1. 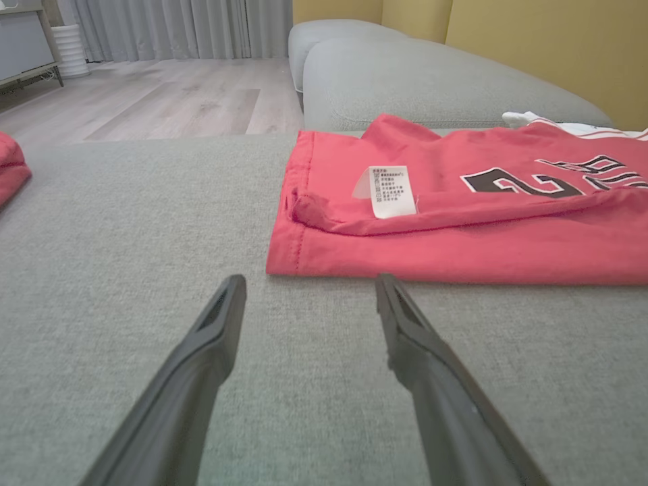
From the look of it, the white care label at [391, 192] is 205 millimeters from the camera.
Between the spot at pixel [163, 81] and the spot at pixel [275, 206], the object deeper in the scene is the spot at pixel [163, 81].
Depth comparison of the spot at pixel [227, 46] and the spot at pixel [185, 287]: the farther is the spot at pixel [227, 46].
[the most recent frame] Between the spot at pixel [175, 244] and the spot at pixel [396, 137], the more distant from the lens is the spot at pixel [396, 137].
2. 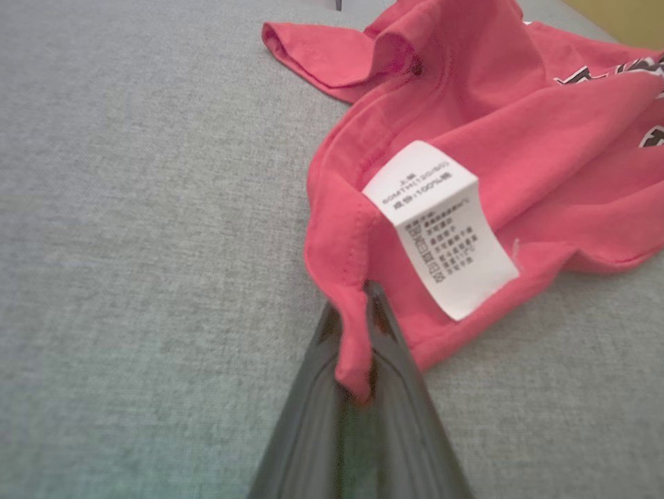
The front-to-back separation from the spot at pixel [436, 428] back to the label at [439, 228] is 35 millimeters.
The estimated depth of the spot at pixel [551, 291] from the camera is 111 millimeters.
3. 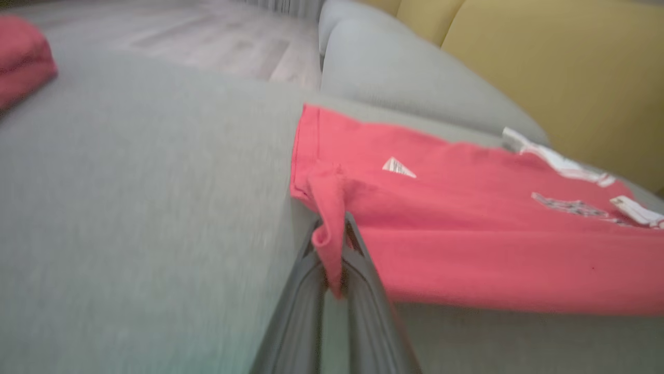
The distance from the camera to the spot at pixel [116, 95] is 214 millimeters.
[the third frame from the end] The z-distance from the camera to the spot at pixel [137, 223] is 220 millimeters.
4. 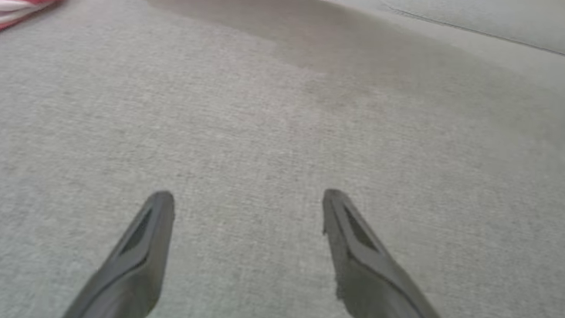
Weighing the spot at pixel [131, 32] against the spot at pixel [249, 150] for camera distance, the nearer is the spot at pixel [249, 150].
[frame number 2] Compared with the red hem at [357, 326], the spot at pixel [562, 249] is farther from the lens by 29 millimeters.
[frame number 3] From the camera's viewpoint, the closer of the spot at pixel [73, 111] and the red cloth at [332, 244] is the red cloth at [332, 244].
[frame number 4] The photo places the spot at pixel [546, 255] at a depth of 185 millimeters.
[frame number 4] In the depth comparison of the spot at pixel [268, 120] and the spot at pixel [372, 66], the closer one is the spot at pixel [268, 120].
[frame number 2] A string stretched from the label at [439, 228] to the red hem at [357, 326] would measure 38 millimeters.
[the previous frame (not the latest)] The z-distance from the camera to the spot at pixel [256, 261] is 131 millimeters.
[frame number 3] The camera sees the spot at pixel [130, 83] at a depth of 236 millimeters.
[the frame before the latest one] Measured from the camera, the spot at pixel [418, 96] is 540 millimeters away.
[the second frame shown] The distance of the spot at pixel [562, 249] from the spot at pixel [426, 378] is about 65 millimeters.
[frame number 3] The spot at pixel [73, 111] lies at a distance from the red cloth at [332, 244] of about 241 millimeters.
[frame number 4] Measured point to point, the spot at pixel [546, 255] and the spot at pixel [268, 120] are 151 millimeters apart.
